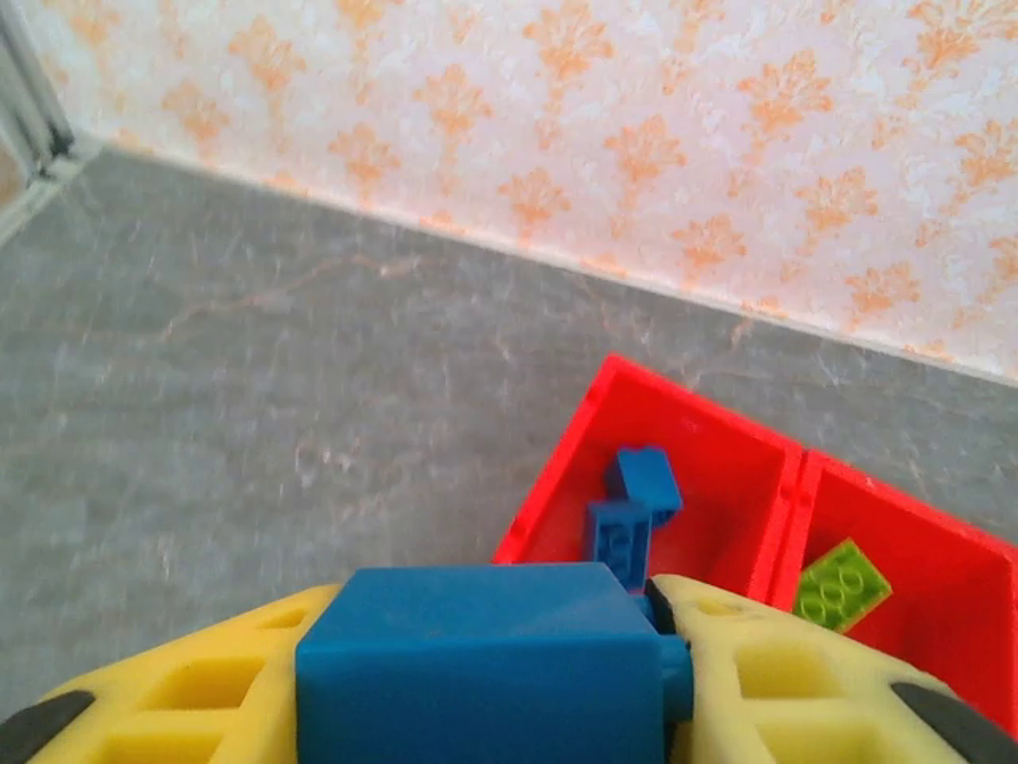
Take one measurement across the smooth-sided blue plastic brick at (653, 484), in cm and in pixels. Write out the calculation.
Actual span ≈ 4.6 cm
Edges: (615, 459), (682, 504)
Apparent span = √((682 - 615)² + (504 - 459)²) = 81 px
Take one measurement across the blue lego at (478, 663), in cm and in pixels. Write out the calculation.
Actual span ≈ 4.2 cm
Edges: (296, 663), (689, 663)
Apparent span = 689 - 296 = 393 px
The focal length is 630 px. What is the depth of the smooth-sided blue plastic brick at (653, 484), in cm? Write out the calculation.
Depth = focal length × actual span / apparent span = 630 × 4.6 / 81 = 35.8 cm
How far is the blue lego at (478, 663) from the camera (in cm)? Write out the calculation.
Depth = focal length × actual span / apparent span = 630 × 4.2 / 393 = 6.7 cm
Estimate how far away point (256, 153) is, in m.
0.522
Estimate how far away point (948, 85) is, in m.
0.373
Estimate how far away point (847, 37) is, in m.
0.365
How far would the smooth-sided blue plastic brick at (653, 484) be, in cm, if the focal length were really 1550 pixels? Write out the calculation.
Depth = focal length × actual span / apparent span = 1550 × 4.6 / 81 = 88.0 cm
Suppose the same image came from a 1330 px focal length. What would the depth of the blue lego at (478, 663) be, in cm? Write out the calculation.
Depth = focal length × actual span / apparent span = 1330 × 4.2 / 393 = 14.2 cm
